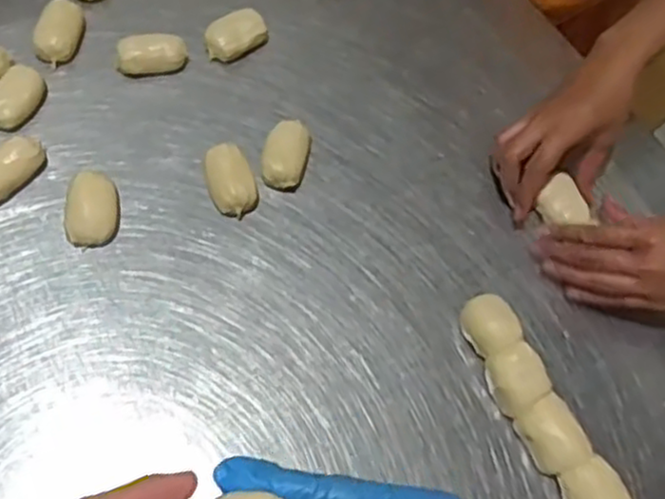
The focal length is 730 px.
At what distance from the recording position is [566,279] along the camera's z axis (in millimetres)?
637

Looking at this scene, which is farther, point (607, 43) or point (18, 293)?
point (607, 43)

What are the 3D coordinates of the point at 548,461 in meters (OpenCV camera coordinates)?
(0.159, 0.156, 0.574)

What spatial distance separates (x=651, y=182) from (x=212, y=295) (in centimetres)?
44.4

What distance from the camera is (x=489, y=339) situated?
0.605 meters

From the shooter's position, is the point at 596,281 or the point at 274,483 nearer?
the point at 274,483

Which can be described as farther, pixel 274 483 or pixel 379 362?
pixel 379 362

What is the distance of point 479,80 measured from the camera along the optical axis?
0.749 m

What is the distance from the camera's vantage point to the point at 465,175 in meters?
0.692

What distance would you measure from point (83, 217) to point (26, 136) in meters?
0.096

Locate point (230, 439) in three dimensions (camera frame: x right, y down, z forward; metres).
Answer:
(-0.078, 0.143, 0.563)

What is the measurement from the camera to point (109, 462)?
21.41 inches

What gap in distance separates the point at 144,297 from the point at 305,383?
0.486 feet

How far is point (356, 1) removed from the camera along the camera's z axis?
777 mm

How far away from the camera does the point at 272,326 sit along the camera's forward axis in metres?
0.603

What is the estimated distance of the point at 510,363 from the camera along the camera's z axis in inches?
23.22

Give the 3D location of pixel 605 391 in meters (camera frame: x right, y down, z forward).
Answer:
(0.218, 0.112, 0.621)

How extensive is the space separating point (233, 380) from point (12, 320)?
0.183 m

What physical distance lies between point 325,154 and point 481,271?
17.6 centimetres

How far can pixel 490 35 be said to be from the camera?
790 millimetres

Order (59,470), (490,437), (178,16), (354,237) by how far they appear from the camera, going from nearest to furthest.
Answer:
(59,470)
(490,437)
(354,237)
(178,16)

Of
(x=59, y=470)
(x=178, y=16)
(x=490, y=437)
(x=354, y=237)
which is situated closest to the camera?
(x=59, y=470)

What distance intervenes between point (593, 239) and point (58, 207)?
0.449 meters
